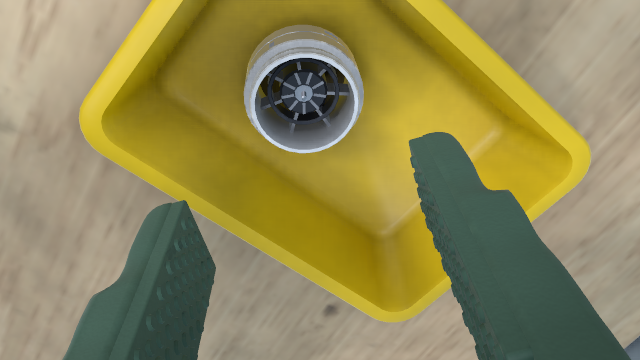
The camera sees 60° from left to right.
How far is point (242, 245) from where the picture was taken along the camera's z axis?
0.936 feet

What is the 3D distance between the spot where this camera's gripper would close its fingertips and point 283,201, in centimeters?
10.3

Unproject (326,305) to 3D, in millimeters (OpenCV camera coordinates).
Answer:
(4, 71, 311)

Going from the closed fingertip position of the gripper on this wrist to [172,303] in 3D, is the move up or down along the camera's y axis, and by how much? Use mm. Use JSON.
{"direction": "down", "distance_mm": 22}

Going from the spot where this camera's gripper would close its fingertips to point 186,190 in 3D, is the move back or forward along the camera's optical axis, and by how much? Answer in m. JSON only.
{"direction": "forward", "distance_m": 0.067}

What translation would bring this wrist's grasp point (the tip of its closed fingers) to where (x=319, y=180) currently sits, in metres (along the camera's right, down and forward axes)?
(0.003, -0.003, 0.117)

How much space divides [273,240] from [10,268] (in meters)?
0.151

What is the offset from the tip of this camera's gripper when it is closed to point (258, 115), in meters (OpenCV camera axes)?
(-0.020, -0.027, 0.064)

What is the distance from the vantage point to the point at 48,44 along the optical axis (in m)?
0.226

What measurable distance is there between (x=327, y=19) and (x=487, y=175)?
100 mm

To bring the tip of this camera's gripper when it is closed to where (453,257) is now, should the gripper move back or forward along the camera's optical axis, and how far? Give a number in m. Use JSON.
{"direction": "back", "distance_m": 0.047}

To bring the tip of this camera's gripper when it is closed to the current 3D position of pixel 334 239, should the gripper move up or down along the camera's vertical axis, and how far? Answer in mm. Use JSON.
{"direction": "down", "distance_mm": 25}

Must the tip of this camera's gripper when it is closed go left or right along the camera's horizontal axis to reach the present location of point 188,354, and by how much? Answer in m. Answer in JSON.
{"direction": "left", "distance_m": 0.023}

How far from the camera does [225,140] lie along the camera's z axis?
24.5 cm

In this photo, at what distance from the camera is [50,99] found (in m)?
0.238

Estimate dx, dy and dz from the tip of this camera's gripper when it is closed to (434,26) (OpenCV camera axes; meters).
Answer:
(0.042, -0.054, 0.040)

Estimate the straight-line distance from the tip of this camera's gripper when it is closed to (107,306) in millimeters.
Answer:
60

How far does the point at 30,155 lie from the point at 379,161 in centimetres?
15.9

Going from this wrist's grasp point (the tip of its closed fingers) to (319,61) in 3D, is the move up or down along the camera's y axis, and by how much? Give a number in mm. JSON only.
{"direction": "up", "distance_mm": 48}

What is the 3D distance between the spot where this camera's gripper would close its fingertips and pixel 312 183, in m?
0.117
